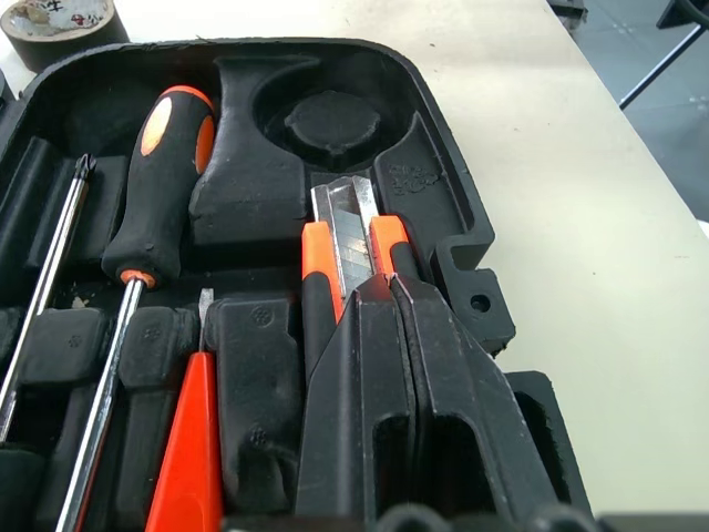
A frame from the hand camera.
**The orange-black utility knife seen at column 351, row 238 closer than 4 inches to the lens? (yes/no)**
No.

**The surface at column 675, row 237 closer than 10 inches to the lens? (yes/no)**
Yes.

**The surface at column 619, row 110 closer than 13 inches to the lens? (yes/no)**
Yes.

